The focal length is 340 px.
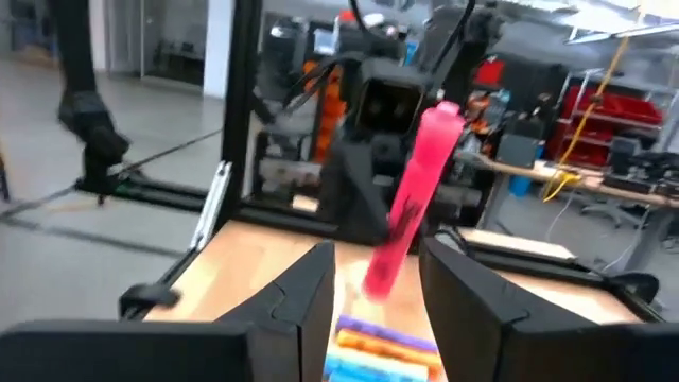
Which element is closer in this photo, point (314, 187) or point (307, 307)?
point (307, 307)

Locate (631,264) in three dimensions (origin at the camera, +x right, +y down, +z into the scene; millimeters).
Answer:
(2201, 544, 2568)

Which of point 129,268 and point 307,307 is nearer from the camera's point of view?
point 307,307

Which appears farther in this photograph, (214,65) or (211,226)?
(214,65)

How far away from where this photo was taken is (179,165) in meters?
3.07

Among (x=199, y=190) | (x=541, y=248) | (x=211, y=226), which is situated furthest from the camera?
(x=541, y=248)

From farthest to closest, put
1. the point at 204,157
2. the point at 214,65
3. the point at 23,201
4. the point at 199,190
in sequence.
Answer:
the point at 214,65 → the point at 204,157 → the point at 23,201 → the point at 199,190

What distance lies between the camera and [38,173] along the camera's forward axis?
96.94 inches

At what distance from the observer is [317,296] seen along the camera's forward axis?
7.0 centimetres

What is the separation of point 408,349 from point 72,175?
3.01m

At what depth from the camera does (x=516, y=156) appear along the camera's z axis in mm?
2151

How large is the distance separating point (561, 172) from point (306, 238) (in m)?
2.18

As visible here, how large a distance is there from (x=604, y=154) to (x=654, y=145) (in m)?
0.56

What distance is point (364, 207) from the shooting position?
204 millimetres

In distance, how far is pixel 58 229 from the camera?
6.309 ft

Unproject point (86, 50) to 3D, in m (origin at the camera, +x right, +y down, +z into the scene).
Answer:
(-0.401, -0.224, 0.532)

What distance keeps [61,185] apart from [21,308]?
1.31 metres

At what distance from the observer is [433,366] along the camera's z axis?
37.9 centimetres

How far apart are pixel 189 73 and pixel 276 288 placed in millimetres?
6006

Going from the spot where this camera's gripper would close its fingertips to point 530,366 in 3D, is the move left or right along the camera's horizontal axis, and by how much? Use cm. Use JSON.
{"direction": "right", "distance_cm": 1.9}

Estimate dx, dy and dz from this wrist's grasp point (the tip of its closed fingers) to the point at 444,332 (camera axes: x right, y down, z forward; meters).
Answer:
(0.015, 0.016, -0.024)

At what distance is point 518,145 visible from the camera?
2.14 metres

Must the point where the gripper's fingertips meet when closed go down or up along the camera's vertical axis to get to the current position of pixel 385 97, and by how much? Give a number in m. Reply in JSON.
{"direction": "up", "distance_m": 0.088}

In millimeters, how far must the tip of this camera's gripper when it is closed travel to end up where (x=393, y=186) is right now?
148

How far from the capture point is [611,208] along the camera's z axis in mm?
4037

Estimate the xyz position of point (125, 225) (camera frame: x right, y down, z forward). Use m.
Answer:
(-1.334, 0.201, 2.101)

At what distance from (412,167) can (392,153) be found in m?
0.09
